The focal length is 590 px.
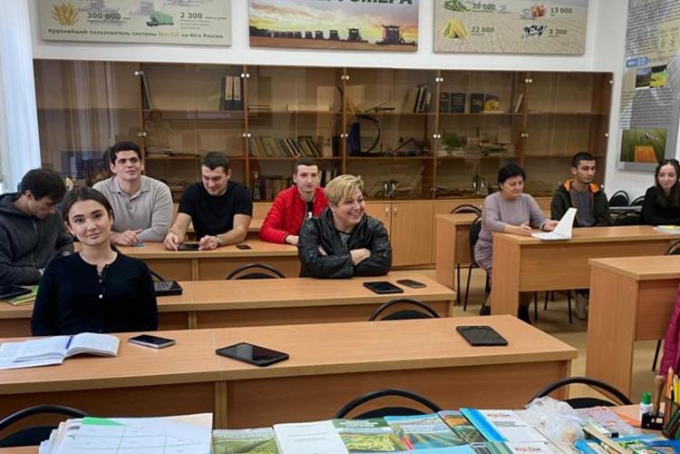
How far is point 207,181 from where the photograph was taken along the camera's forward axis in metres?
4.19

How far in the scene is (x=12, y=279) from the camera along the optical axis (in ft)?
9.96

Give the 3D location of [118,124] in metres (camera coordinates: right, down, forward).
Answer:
(-2.31, -1.06, 6.16)

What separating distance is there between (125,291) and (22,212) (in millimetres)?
1017

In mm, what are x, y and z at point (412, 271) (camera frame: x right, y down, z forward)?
(845, 520, 6844)

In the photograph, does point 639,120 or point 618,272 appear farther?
point 639,120

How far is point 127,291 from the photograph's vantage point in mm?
2547

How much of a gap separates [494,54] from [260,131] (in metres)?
2.98

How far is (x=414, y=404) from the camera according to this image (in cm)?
227

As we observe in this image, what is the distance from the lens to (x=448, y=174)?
7.05 m

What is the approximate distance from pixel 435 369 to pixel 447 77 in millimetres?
5231

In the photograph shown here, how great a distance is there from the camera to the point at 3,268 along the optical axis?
9.83ft

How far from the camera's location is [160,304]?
2850 millimetres

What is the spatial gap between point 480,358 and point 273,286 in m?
1.33

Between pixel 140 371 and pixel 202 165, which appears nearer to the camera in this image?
pixel 140 371

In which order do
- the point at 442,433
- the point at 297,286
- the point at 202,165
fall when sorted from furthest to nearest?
the point at 202,165
the point at 297,286
the point at 442,433

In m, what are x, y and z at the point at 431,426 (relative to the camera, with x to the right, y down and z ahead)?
(0.25, 0.54, 1.59)

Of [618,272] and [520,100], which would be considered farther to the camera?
[520,100]

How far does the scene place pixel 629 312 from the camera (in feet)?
10.7

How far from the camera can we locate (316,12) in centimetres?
650

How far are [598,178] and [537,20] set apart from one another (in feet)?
6.86

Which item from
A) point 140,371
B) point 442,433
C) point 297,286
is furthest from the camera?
point 297,286

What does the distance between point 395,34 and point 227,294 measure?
4.69 meters
